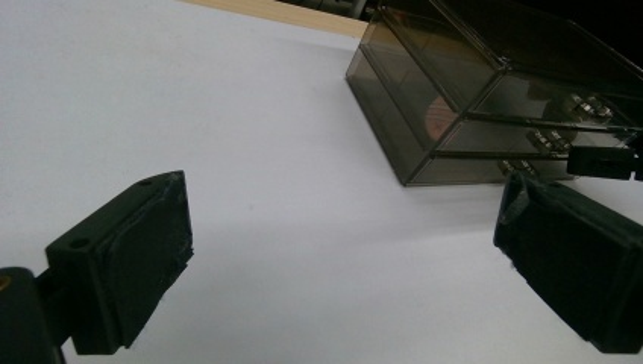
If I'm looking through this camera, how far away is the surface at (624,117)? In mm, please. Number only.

262

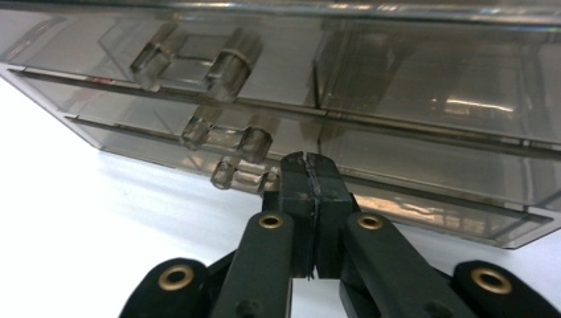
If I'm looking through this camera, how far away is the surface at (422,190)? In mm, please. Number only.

104

